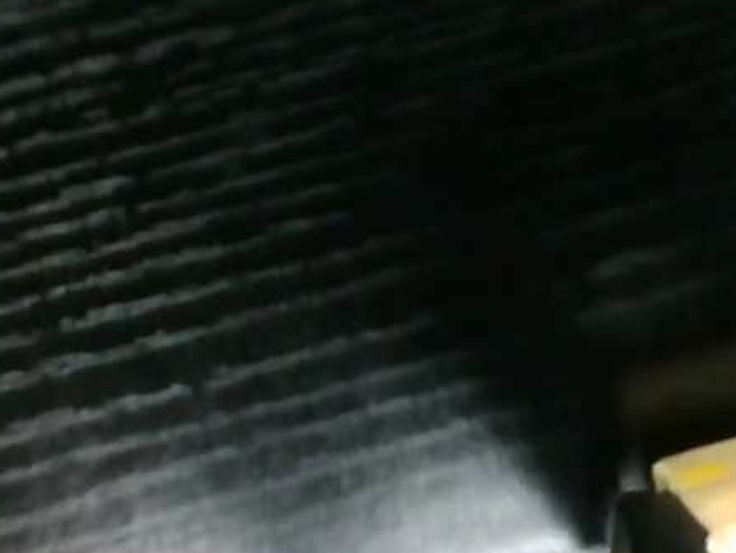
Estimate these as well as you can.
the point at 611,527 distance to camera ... 0.110m
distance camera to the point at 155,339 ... 0.106m
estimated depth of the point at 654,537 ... 0.097m
